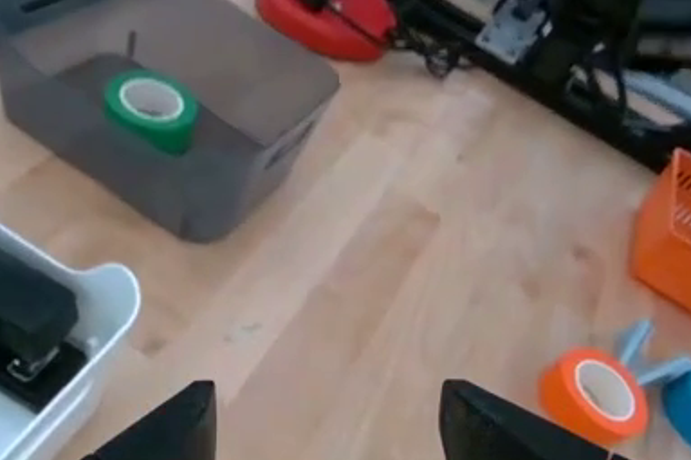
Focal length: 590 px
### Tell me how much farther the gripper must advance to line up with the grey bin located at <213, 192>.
23.7 centimetres

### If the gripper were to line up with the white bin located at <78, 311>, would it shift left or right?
Left

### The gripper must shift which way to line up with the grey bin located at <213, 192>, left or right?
Left

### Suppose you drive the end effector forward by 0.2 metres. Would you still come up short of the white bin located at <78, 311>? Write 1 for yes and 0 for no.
0

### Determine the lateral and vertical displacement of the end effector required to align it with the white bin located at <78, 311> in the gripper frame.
9.5 centimetres left, then 3.7 centimetres down

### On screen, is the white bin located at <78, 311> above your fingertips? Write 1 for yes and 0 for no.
1

